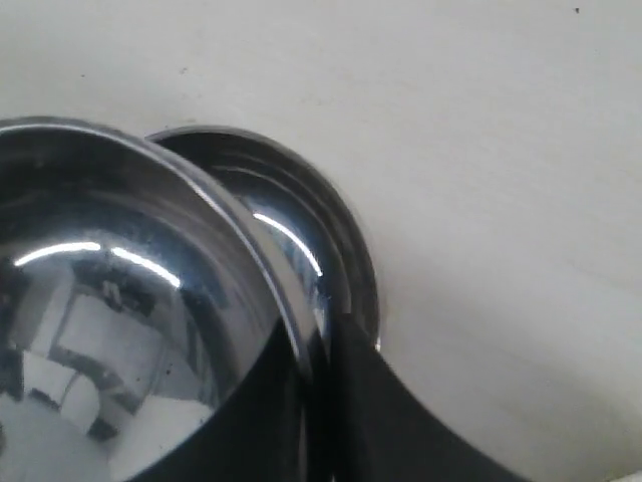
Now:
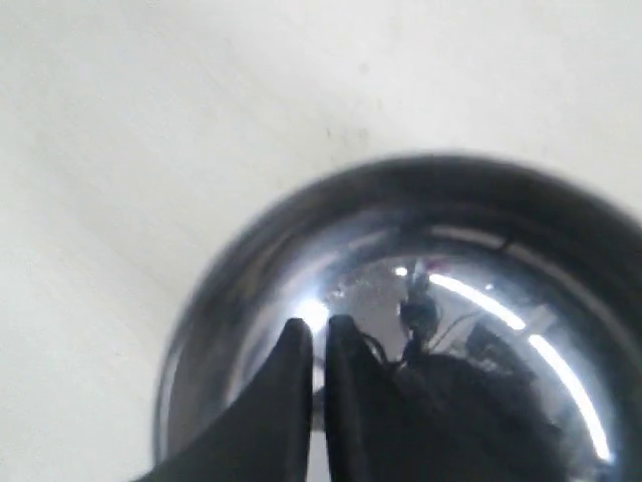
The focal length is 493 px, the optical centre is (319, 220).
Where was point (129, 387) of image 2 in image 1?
hidden
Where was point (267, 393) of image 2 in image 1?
on the gripper
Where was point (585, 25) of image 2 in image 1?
out of view
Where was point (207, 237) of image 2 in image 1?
hidden
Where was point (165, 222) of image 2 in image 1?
hidden
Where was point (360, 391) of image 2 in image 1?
on the gripper
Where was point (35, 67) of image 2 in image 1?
out of view
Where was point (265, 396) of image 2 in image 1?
on the gripper
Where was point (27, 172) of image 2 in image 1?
out of view
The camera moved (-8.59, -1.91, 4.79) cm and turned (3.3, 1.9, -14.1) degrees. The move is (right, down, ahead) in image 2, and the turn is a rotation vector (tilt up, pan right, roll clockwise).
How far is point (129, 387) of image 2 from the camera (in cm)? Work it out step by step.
Same point in image 1: hidden, so can't triangulate
Depth ≈ 23.0 cm
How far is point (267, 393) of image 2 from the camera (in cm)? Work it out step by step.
Same point in image 1: it moves with the camera, so can't triangulate
Depth ≈ 8.2 cm
